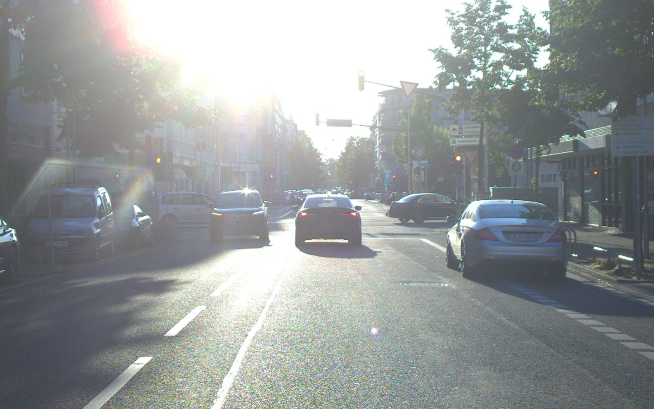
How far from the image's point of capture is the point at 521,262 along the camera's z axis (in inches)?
821

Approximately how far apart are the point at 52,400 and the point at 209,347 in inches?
104

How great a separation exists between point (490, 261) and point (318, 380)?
11945 mm

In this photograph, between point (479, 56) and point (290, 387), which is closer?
point (290, 387)

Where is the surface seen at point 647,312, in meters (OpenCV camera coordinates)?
(4.14, 1.39, 15.83)

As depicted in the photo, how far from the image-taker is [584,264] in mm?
25541

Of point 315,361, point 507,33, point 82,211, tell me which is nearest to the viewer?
point 315,361

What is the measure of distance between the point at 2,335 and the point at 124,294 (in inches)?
179

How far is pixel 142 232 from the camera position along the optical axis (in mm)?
33635

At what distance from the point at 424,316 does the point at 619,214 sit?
3034cm

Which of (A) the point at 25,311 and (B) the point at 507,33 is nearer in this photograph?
(A) the point at 25,311

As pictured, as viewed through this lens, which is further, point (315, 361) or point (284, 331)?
point (284, 331)

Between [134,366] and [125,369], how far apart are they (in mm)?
194

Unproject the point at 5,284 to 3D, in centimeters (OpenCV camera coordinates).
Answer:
(-528, 132, 2019)

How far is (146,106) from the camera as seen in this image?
39903 mm

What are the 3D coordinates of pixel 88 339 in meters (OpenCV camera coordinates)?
(-2.43, 1.36, 12.50)

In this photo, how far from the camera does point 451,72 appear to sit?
149 feet

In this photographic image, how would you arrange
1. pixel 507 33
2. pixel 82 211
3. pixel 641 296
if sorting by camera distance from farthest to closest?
pixel 507 33 > pixel 82 211 > pixel 641 296

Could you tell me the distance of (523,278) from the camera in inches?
850

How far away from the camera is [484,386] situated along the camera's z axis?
9.43 meters

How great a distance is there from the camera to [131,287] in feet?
62.0

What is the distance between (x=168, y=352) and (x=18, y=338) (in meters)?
2.05

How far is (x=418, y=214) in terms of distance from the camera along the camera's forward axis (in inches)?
2347
